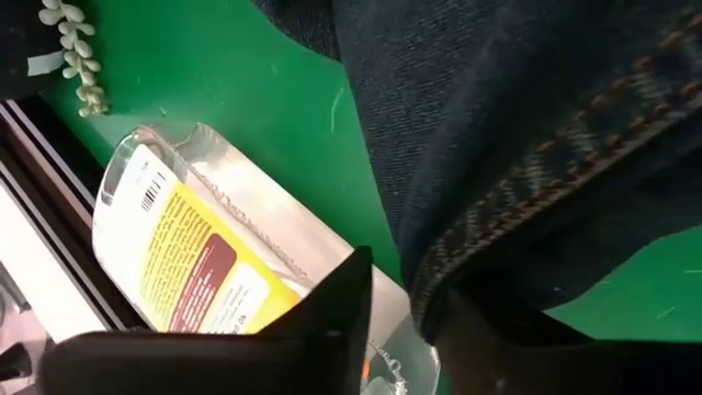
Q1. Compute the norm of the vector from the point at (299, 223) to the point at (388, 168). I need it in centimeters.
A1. ~6 cm

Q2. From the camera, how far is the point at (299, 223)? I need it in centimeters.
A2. ~15 cm

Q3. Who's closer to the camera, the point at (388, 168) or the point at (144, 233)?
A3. The point at (388, 168)

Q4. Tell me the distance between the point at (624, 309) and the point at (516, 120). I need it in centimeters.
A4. ~8 cm

